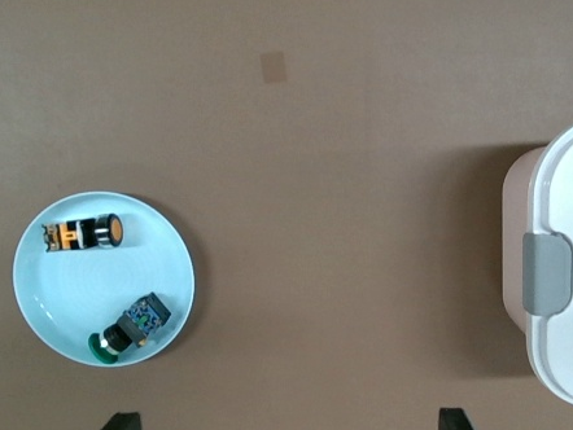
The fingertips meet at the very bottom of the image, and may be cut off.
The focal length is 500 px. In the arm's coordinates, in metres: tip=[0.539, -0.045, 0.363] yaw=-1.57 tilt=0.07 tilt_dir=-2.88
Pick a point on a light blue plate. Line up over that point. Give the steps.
Light blue plate: pixel (71, 292)
Spot straight below the gripper: (309, 234)
Error right in the picture ~ -0.253 m
Error up in the picture ~ -0.056 m
Picture right, in the arm's axes = (cos(yaw), sin(yaw)) = (cos(-1.57), sin(-1.57)) = (0.001, -1.000)
Picture up, in the arm's axes = (-sin(yaw), cos(yaw)) = (1.000, 0.001)
Move = error right * picture right + error up * picture up = -0.253 * (0.001, -1.000) + (-0.056) * (1.000, 0.001) = (-0.056, 0.253) m
Goal = tip + move = (0.539, -0.045) + (-0.056, 0.253) = (0.483, 0.208) m
Length of the move = sqrt((-0.056)**2 + 0.253**2) = 0.259 m
Lined up to begin with (within 0.02 m)? 0.259 >= 0.02, so no
